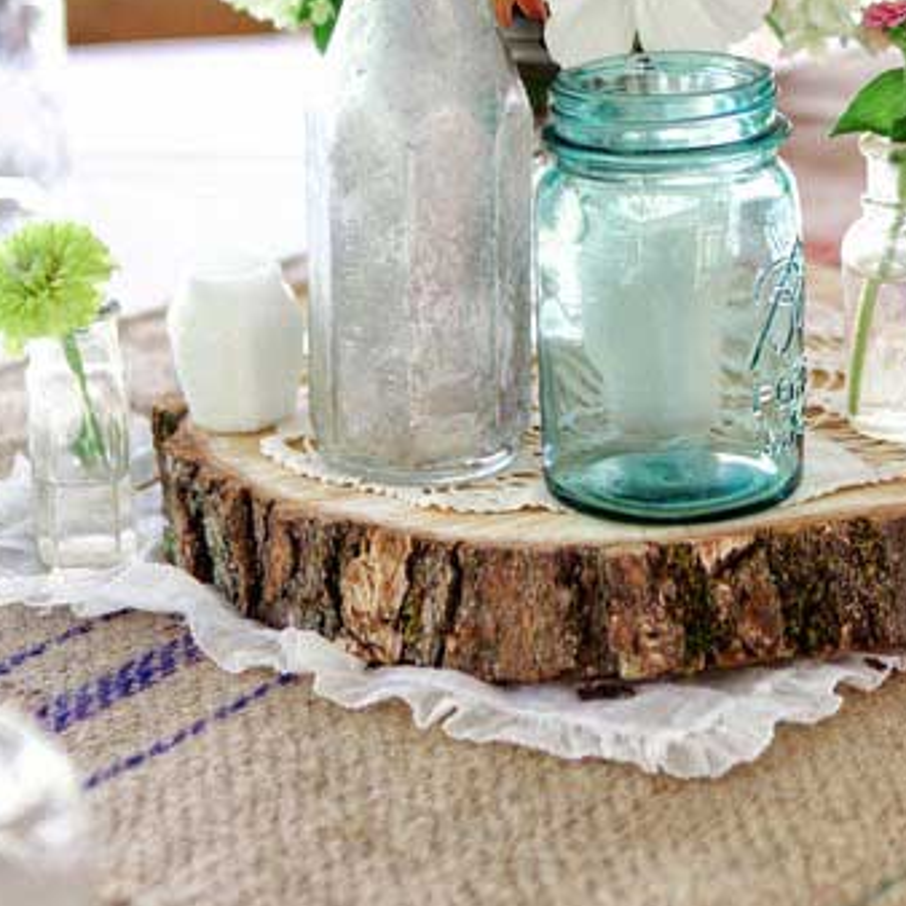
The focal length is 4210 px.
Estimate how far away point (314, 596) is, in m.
1.23
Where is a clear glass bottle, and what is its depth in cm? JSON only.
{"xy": [416, 164], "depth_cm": 122.6}
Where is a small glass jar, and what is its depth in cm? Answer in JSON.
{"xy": [671, 290], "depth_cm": 121.0}
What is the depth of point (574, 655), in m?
1.20
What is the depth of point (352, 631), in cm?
122.0
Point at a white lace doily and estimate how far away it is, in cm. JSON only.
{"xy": [435, 698], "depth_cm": 119.1}
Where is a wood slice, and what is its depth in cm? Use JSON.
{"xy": [660, 572], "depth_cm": 119.7}
